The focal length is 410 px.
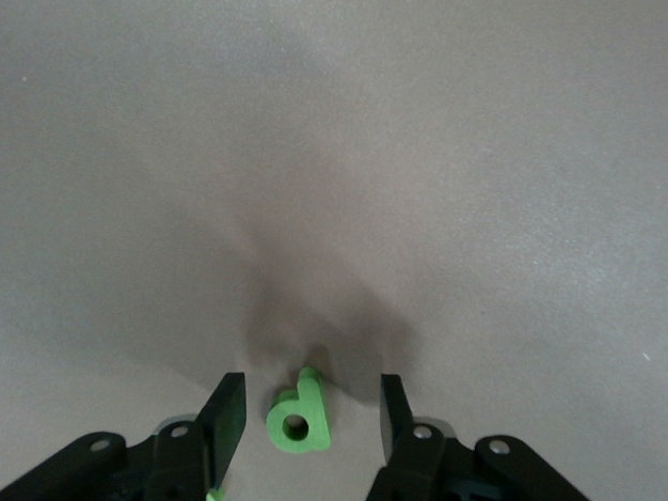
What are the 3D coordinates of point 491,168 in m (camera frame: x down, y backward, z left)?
(-0.027, -0.137, -0.052)

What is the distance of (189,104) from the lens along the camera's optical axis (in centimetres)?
13.9

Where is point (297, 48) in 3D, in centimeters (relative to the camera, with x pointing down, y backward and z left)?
(-6.5, -13.3, 1.2)

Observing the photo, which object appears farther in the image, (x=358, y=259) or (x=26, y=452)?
(x=26, y=452)

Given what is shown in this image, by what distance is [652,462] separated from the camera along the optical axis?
0.158 metres

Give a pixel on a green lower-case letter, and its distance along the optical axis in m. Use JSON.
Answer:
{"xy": [299, 417], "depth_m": 0.165}

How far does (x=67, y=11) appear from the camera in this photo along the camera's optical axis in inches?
5.30

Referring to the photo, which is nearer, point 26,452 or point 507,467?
point 507,467

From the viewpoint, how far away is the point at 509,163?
5.38 inches

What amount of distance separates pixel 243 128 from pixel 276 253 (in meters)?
0.044

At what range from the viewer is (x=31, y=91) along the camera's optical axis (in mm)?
141

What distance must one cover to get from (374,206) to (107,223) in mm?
97

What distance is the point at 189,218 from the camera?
14.8 centimetres

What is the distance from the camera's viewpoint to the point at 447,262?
5.73 inches

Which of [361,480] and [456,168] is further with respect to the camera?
[361,480]

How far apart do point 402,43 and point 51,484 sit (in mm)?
150

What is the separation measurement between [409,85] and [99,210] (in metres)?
0.117

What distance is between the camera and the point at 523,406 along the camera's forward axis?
0.513 feet
